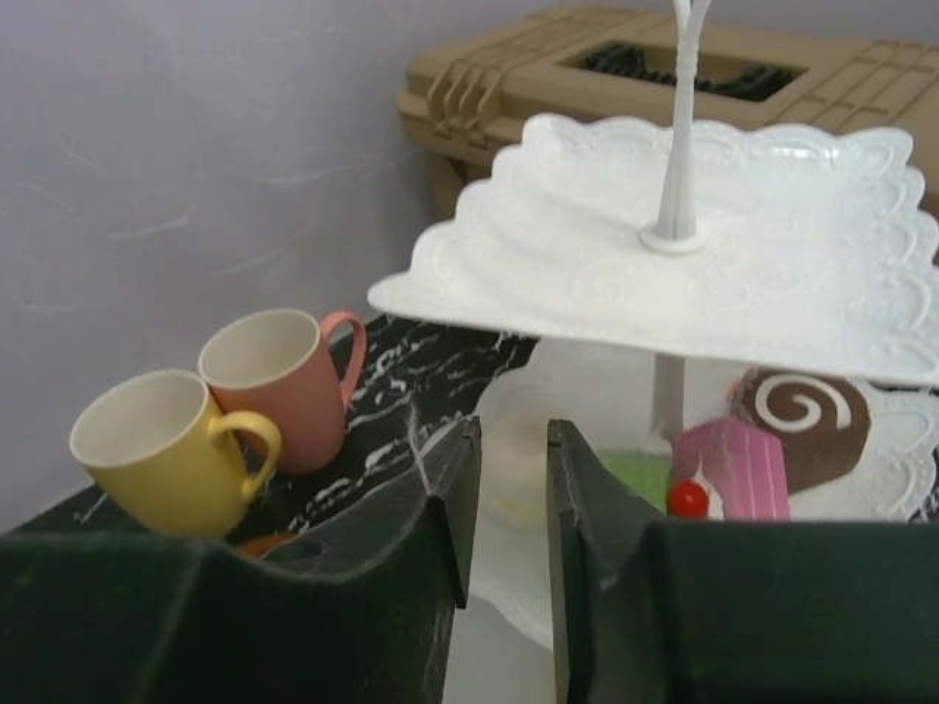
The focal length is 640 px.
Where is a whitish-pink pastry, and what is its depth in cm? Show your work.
Location: (729, 455)
Edge pixels: (674, 469), (784, 469)
Size in the image = 784 - 674 = 110 px
True size ≈ 3.9 cm
Distance = focal length · true size / size in the image = 640 · 3.9 / 110 = 22.7 cm
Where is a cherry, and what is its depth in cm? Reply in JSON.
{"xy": [685, 499], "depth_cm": 21.5}
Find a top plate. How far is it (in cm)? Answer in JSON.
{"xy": [812, 292], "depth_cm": 17.3}
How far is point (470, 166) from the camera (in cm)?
52.7
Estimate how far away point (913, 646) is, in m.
0.03
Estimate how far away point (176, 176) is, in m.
0.49
